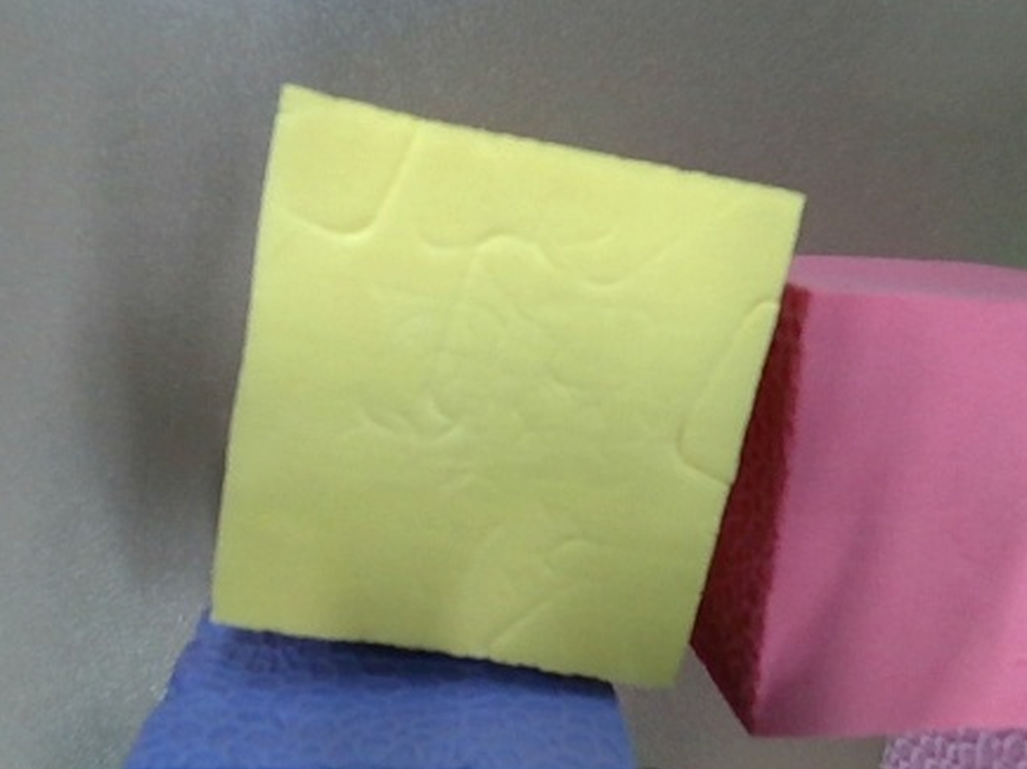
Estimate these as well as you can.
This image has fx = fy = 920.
**Question:** If a gripper meant to grasp the rightmost of the pink block @ (x=961, y=543) or the yellow block @ (x=509, y=332) in the image slipped onto the other one, which did it end up grasping?
**Answer:** the yellow block

**Question:** Which direction, right or left, must x grow across the image so that the yellow block @ (x=509, y=332) gets a larger x than the pink block @ (x=961, y=543)?
**Answer:** left

